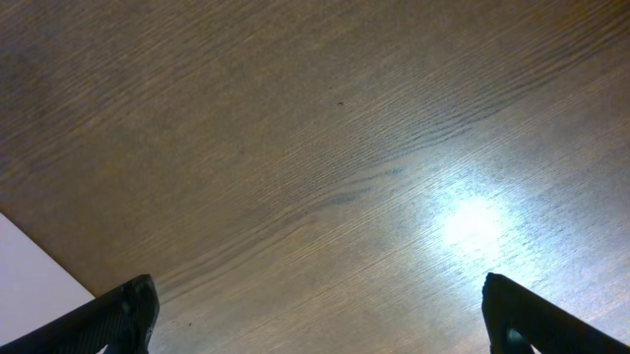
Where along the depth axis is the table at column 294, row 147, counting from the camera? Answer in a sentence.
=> From the lens, the table at column 294, row 147 is about 29.0 centimeters away.
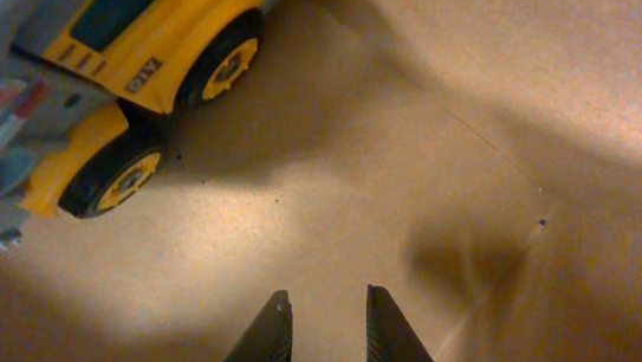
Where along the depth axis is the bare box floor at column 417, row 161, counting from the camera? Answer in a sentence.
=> From the lens, the bare box floor at column 417, row 161 is about 14.0 centimeters away.
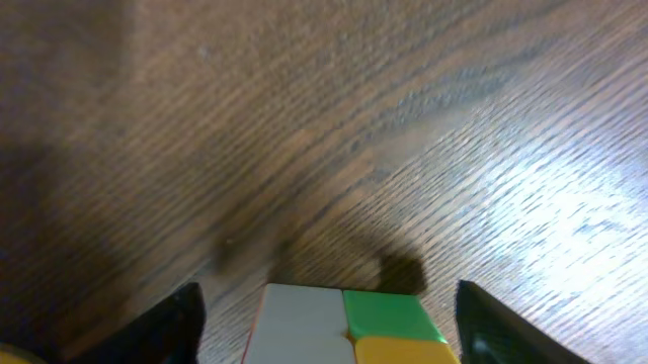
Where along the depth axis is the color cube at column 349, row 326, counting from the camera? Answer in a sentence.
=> From the lens, the color cube at column 349, row 326 is about 8.6 centimeters away.
